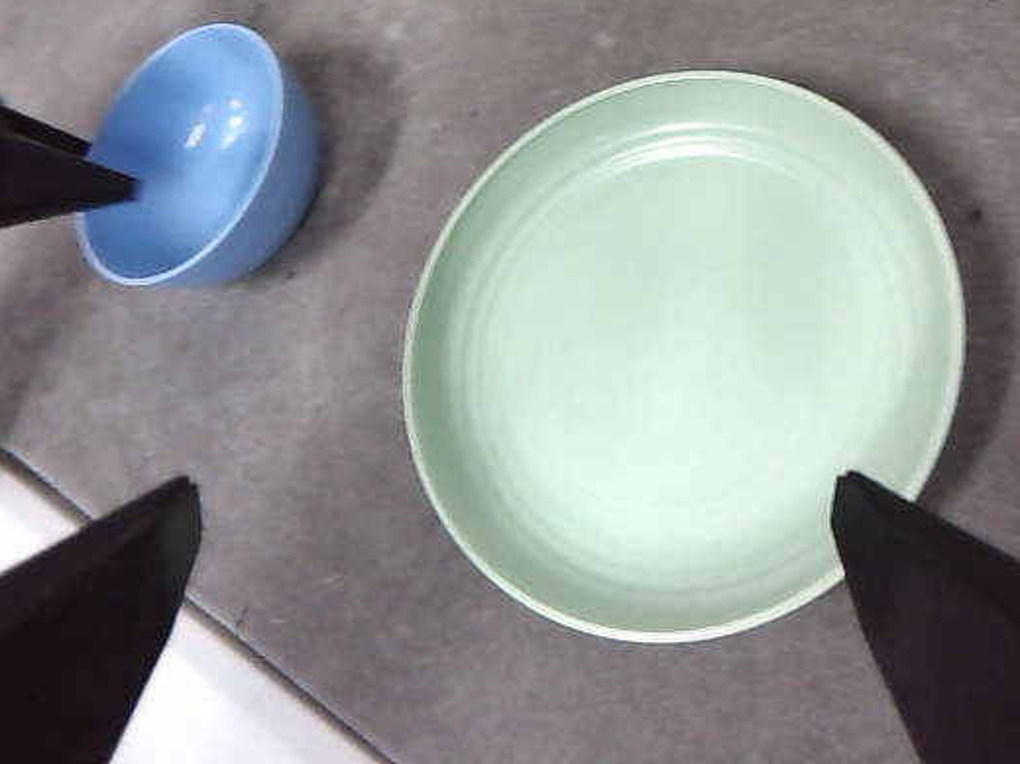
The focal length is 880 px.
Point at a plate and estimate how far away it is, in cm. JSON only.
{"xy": [679, 342], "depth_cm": 32.1}
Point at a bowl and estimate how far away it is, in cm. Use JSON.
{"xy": [197, 154], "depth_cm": 48.5}
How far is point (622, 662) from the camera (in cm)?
30.2
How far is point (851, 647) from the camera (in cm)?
27.0
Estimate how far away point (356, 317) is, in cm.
41.0
